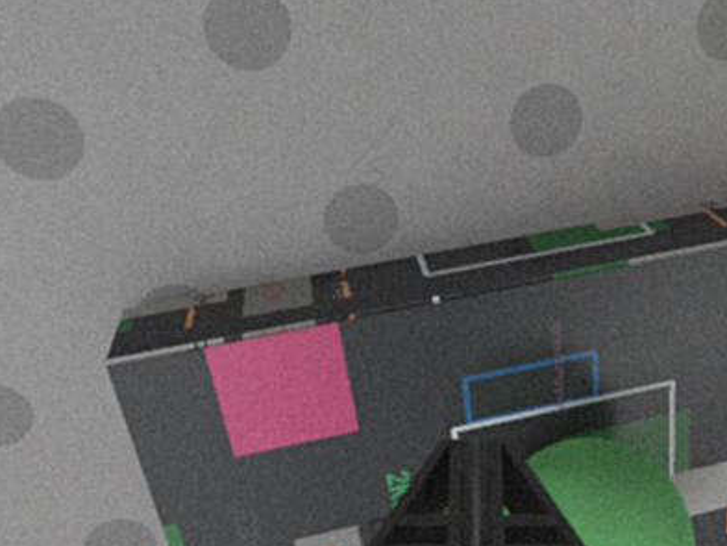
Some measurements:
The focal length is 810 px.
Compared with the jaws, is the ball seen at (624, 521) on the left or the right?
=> Looks like right.
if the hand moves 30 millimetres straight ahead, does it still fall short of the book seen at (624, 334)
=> yes
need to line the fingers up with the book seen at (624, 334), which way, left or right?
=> For the book seen at (624, 334), it's right.
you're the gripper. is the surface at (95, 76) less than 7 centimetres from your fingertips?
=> no
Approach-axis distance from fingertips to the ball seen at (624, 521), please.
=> Approximately 1.2 centimetres.
